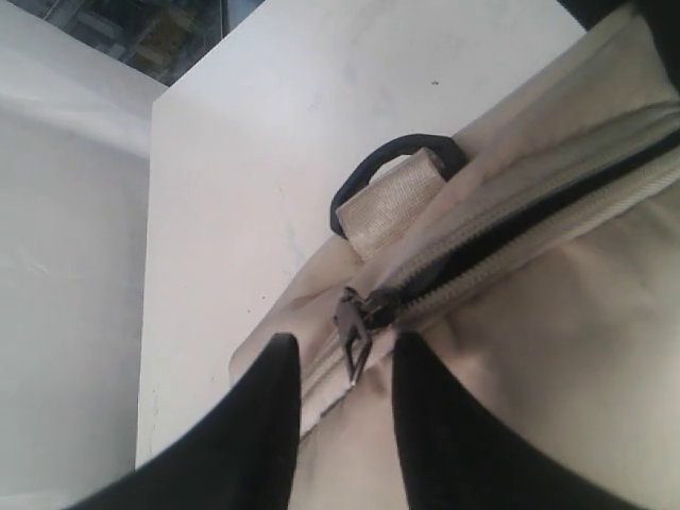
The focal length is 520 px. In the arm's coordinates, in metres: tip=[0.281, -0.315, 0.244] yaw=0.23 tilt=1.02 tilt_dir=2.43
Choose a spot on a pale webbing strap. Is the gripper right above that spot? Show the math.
Pale webbing strap: at (376, 217)
Spot straight below the gripper: (648, 419)
Gap right in the image: about -0.009 m
Gap up in the image: about 0.049 m
Image right, in the arm's axes = (cos(yaw), sin(yaw)) = (cos(0.23), sin(0.23)) = (0.974, 0.228)
Image up, in the arm's axes = (-sin(yaw), cos(yaw)) = (-0.228, 0.974)
Move = gap right * image right + gap up * image up = -0.009 * (0.974, 0.228) + 0.049 * (-0.228, 0.974) = (-0.020, 0.046) m
Target = tip + move = (0.281, -0.315) + (-0.020, 0.046) = (0.261, -0.269) m
Distance to move = sqrt((-0.020)^2 + 0.046^2) = 0.050 m
Lined up (within 0.02 m)? 0.050 >= 0.02, so no
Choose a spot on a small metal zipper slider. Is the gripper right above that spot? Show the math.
Small metal zipper slider: at (359, 318)
Spot straight below the gripper: (648, 419)
Gap right in the image: about 0.004 m
Gap up in the image: about 0.011 m
Image right, in the arm's axes = (cos(yaw), sin(yaw)) = (cos(0.23), sin(0.23)) = (0.974, 0.228)
Image up, in the arm's axes = (-sin(yaw), cos(yaw)) = (-0.228, 0.974)
Move = gap right * image right + gap up * image up = 0.004 * (0.974, 0.228) + 0.011 * (-0.228, 0.974) = (0.001, 0.012) m
Target = tip + move = (0.281, -0.315) + (0.001, 0.012) = (0.282, -0.303) m
Distance to move = sqrt(0.001^2 + 0.012^2) = 0.012 m
Lined up (within 0.02 m)? 0.012 < 0.02, so yes
